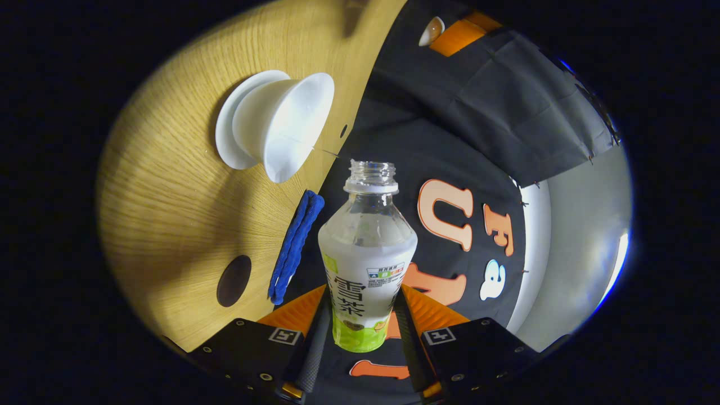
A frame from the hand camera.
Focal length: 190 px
In camera coordinates, the spot at pixel 299,329 has a depth of 7.2 centimeters.
In camera coordinates, the dark coaster at 234,279 has a depth of 18.6 centimeters.
In camera coordinates, the spot at pixel 367,258 has a depth of 8.2 centimeters.
In camera coordinates, the spot at pixel 365,276 has a depth of 8.6 centimeters.
In camera coordinates, the spot at pixel 394,260 has a depth of 8.4 centimeters.
In camera coordinates, the spot at pixel 400,310 has a depth of 10.3 centimeters.
Along the camera's viewing axis, the spot at pixel 473,183 is 77.4 centimeters out.
